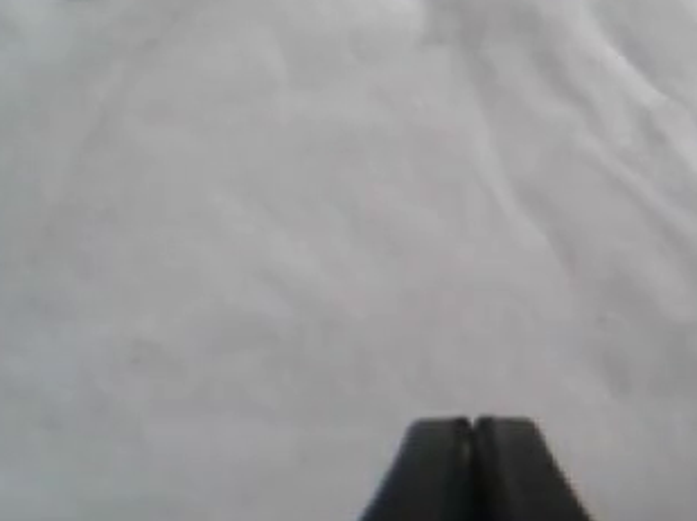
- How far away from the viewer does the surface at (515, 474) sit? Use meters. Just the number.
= 0.101
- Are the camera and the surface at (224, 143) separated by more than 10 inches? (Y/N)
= N.
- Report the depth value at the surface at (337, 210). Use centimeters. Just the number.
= 19.4
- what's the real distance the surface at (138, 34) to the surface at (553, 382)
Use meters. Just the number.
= 0.097
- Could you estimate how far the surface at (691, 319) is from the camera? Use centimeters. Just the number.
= 18.3
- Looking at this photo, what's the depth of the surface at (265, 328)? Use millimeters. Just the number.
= 190
